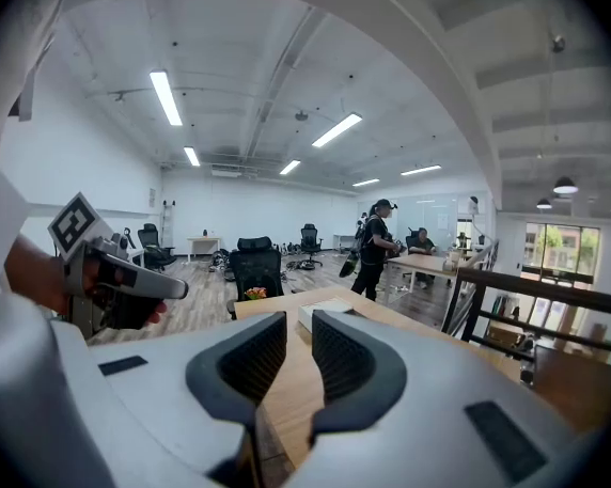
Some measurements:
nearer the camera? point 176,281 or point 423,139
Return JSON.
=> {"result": "point 176,281"}
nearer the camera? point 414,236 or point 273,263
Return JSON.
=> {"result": "point 273,263"}
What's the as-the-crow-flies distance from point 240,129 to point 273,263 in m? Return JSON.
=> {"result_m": 3.39}
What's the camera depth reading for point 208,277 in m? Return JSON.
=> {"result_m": 3.20}
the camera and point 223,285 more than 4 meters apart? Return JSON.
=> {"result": false}
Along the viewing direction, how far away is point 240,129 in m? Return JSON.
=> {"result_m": 3.05}
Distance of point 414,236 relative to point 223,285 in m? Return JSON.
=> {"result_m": 4.37}
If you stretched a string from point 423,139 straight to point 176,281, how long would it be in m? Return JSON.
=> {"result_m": 5.41}
